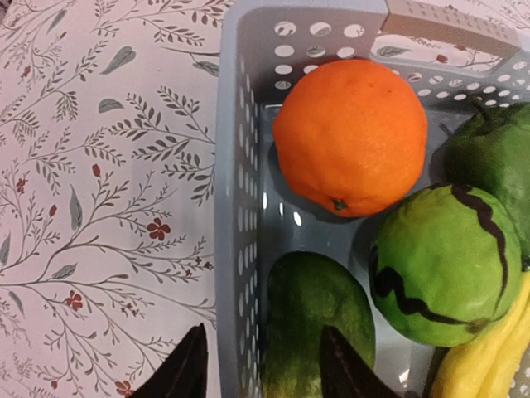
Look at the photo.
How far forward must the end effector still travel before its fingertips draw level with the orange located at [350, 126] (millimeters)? approx. 39 mm
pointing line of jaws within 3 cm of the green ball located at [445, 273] no
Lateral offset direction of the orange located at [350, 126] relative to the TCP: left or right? right
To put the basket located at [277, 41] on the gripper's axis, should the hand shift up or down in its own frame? up
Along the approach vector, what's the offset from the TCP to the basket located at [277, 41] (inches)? approx. 2.6 in
